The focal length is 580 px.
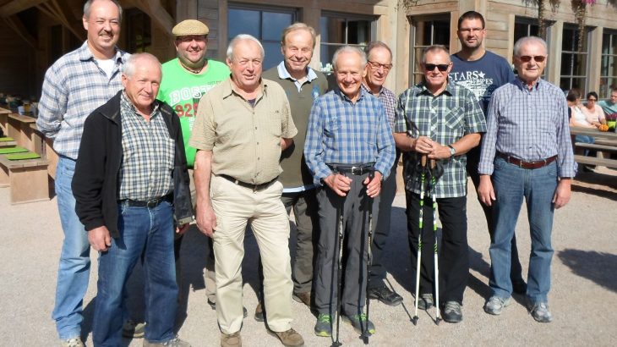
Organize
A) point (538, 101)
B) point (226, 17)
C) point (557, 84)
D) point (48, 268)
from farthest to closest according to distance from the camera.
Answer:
point (557, 84), point (226, 17), point (48, 268), point (538, 101)

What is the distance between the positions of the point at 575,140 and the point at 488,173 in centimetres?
590

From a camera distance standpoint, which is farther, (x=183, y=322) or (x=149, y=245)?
(x=183, y=322)

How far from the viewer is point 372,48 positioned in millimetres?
3596

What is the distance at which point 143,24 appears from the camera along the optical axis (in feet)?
26.0

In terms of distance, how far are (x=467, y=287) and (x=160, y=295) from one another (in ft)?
7.40

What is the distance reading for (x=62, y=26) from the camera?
11039 mm

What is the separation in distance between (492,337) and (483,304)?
525mm

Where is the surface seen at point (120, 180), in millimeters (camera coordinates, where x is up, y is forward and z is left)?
(-33, 2715, 873)

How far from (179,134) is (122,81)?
1.23ft

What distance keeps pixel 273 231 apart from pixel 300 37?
1110mm

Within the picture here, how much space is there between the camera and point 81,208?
2670 mm

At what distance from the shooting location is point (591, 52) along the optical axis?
1118 centimetres

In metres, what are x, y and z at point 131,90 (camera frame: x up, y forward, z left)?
(0.38, 2.72, 0.82)

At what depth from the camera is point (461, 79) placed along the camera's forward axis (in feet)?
13.2

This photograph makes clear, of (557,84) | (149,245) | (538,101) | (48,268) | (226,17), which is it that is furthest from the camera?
(557,84)

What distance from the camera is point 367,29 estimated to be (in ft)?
30.2

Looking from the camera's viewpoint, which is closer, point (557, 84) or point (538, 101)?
point (538, 101)

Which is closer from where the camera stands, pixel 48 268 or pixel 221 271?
pixel 221 271

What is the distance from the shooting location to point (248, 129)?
303 centimetres

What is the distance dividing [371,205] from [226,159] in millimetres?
893

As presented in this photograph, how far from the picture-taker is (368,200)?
11.0ft

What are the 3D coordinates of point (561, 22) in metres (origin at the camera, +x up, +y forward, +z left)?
(2.66, 10.30, -4.46)
